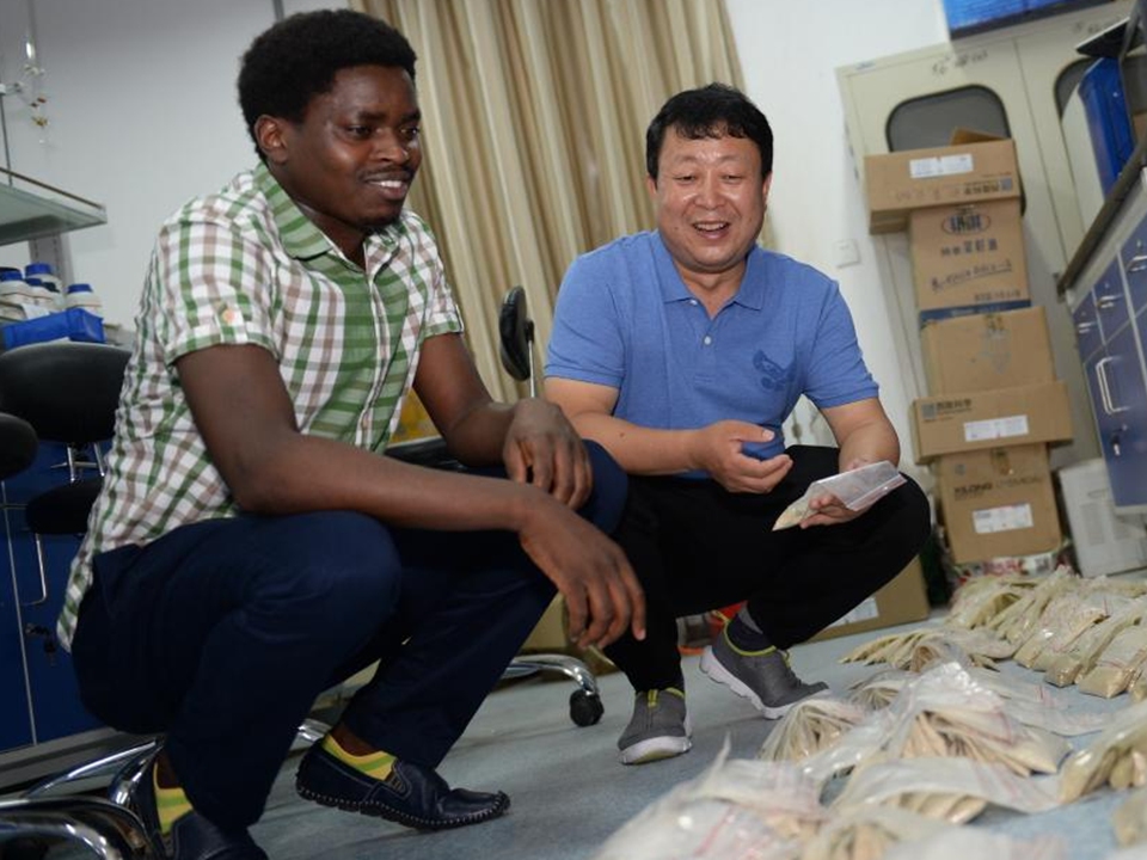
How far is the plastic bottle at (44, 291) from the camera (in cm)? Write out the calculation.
Opposite edges: (35, 262), (54, 311)
Real span ≈ 13.0 cm
Span in the image = sqrt((54 - 35)^2 + (311 - 262)^2) = 53 px
Focal length ≈ 1170 px
Depth = focal length * real span / span in the image = 1170 * 13.0 / 53 = 287.0 cm
